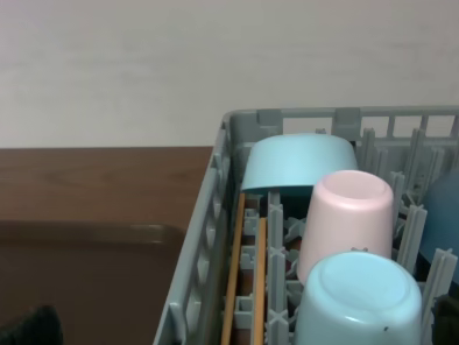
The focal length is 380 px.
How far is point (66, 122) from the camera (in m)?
0.632
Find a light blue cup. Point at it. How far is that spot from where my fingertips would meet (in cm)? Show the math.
Where the fingertips would meet: pixel (238, 335), depth ≈ 9.5 cm
Light blue cup: pixel (354, 326), depth ≈ 17.4 cm
Forward = object depth - fingertip depth = 17.4 - 9.5 = 7.9 cm
Right of the fingertips ≈ 5.4 cm
Down from the fingertips ≈ 2.6 cm
Distance = √(forward² + right² + down²) = √(7.9² + 5.4² + 2.6²) = 9.9 cm
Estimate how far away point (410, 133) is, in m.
0.454
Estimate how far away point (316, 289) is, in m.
0.191
